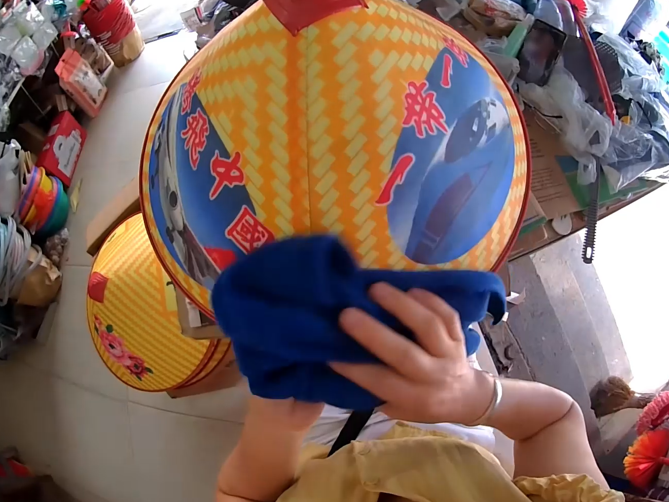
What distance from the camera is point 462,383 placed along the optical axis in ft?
0.728

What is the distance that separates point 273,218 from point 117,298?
0.466m

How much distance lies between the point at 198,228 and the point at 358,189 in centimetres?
12.6

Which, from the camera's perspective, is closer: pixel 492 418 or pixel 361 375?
pixel 361 375

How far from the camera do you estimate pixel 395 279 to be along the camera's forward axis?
0.215 metres

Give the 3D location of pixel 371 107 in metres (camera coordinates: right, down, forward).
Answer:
(0.020, -0.082, 0.166)

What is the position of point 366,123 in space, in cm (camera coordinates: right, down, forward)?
(1.8, -7.3, 17.0)

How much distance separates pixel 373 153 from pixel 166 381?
611 millimetres

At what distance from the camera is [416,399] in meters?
0.195

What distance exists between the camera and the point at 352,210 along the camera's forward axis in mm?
192

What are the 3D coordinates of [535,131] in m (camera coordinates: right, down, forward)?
(0.339, -0.201, 0.426)

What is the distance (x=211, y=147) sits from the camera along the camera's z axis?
0.192m

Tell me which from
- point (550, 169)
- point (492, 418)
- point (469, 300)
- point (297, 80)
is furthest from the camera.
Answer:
point (550, 169)

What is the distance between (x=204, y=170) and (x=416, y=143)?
0.143 meters

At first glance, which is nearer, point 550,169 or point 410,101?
point 410,101

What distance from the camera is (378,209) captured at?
0.195 metres

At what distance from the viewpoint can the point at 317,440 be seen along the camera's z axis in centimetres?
46.2

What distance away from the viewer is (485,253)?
0.242 meters

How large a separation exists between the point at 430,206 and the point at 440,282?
0.056 m

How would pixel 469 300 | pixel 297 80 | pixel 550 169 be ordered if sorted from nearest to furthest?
pixel 297 80, pixel 469 300, pixel 550 169

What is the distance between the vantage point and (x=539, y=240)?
1.289 ft

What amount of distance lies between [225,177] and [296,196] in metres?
0.052
